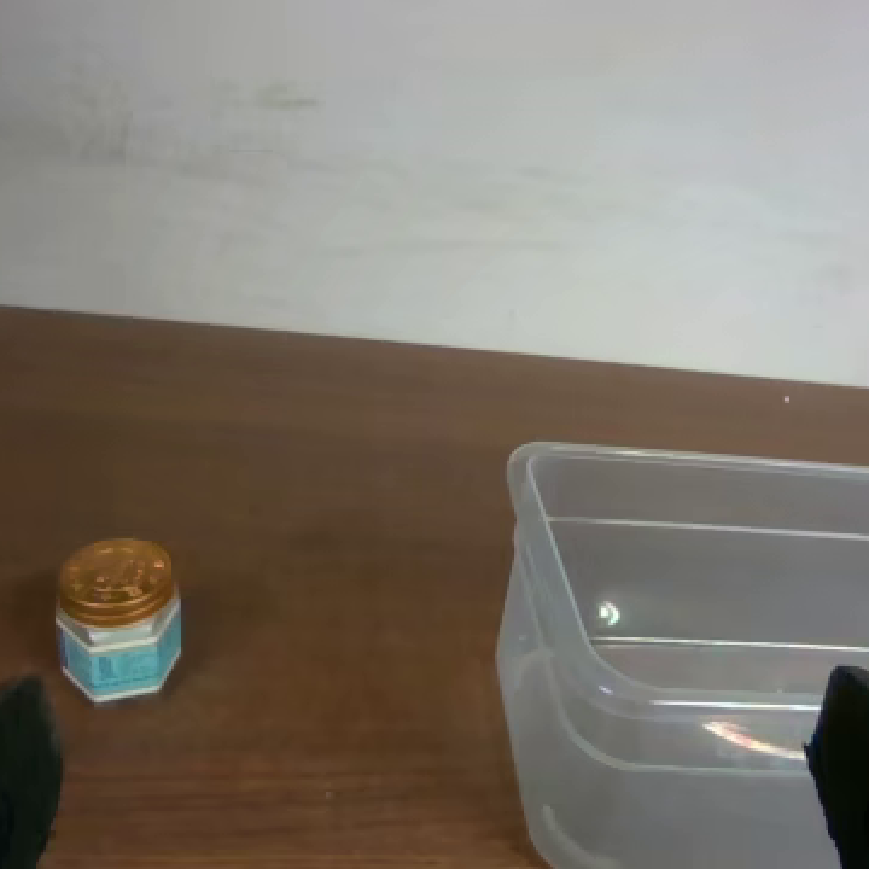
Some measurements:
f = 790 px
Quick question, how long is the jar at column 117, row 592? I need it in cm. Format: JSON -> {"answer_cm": 5.9}
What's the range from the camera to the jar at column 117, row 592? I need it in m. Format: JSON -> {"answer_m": 0.276}
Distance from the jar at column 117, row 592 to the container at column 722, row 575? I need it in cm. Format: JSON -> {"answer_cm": 25.3}
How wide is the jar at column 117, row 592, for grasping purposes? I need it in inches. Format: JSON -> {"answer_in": 1.6}
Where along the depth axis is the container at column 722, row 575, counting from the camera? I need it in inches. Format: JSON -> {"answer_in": 13.9}
